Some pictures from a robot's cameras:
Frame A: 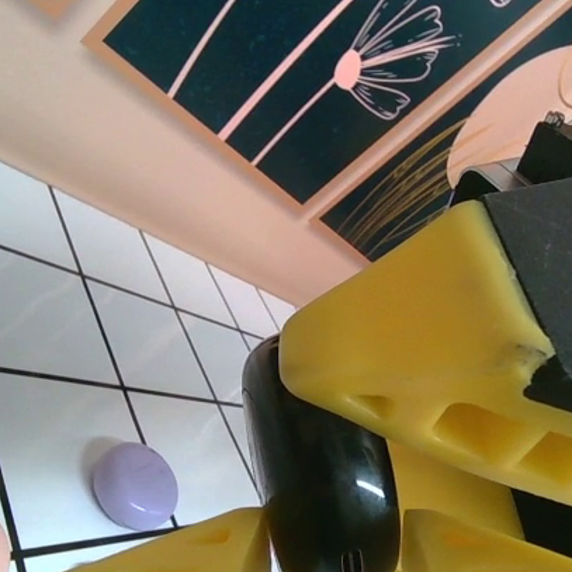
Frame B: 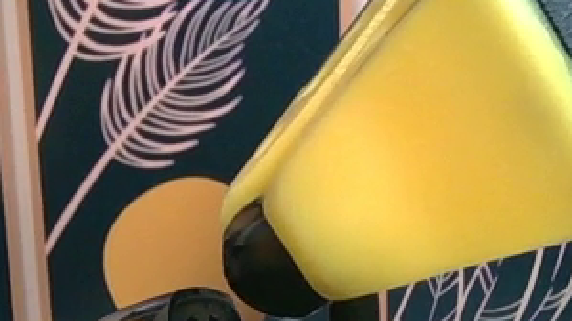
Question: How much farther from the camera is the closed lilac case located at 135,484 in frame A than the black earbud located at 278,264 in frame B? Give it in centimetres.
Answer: 20.6 centimeters

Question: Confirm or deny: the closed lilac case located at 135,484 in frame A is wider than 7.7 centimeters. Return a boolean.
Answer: false

